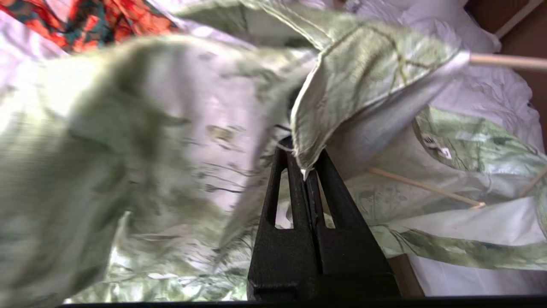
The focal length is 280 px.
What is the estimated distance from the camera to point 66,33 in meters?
0.656

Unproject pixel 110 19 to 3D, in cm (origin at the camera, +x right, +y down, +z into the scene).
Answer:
(-39.4, -33.1, 65.1)

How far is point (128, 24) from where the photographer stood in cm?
67.8

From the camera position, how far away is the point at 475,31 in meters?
1.825

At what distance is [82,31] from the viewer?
653mm

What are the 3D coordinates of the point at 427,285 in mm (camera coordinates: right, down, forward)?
(659, 550, 1164)

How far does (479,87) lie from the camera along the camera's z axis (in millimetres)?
1262

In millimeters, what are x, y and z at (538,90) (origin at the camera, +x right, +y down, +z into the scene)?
(1421, -362, 1456)

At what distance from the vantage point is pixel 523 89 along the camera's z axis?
1.395 metres

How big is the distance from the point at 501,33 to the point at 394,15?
0.914 metres

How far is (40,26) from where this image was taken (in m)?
0.648

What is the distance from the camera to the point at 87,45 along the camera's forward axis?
2.124ft

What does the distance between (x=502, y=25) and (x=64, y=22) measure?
2599 mm

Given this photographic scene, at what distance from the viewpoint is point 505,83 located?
53.53 inches
